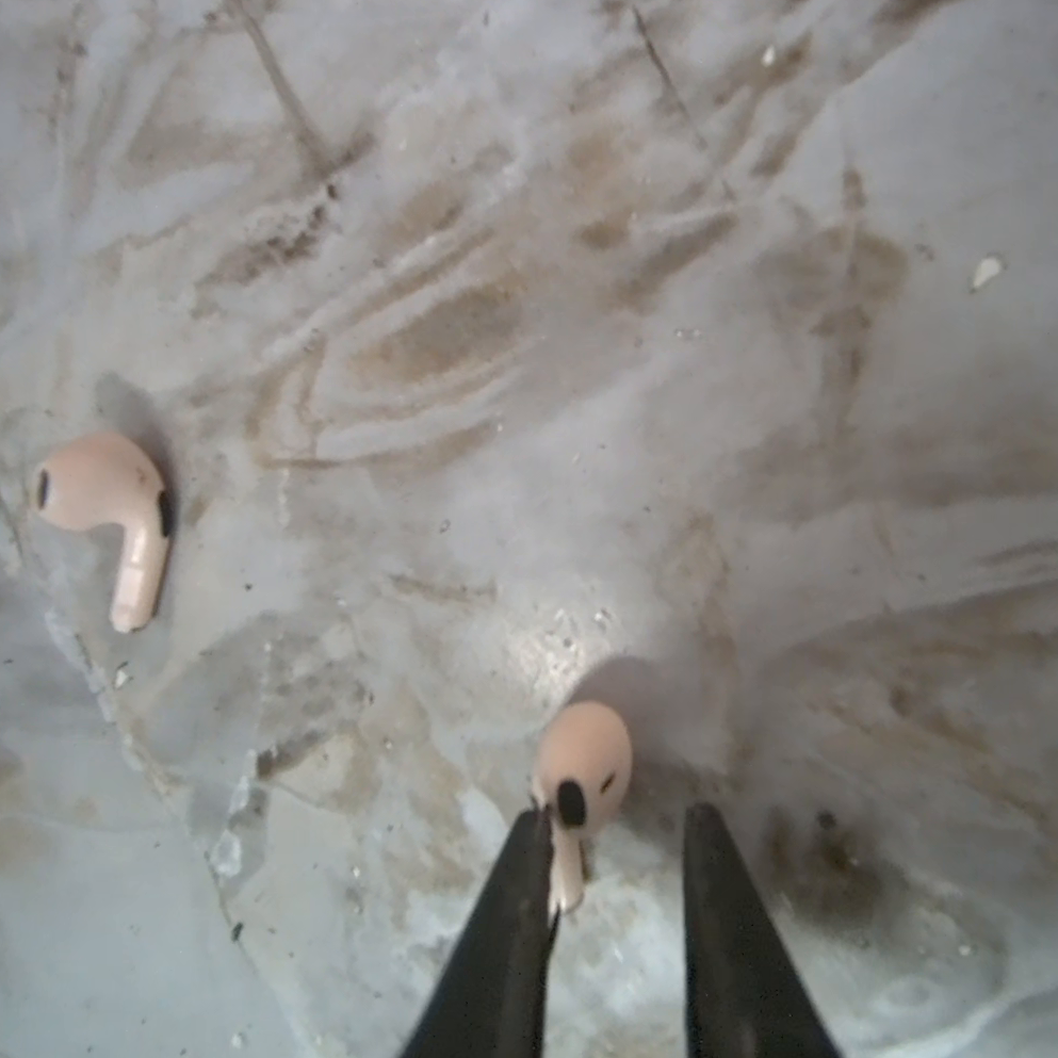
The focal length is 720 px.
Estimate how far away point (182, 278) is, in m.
0.118
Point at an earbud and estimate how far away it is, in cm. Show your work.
Pixel: (97, 479)
Opposite edges: (66, 443), (160, 586)
Size in pixels = √((160 − 66)² + (586 − 443)²) = 171 px
True size ≈ 2.7 cm
Distance from the camera = focal length × true size / size in pixels = 720 × 2.7 / 171 = 11.4 cm
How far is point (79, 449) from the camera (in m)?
0.113
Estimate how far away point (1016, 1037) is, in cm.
9.6
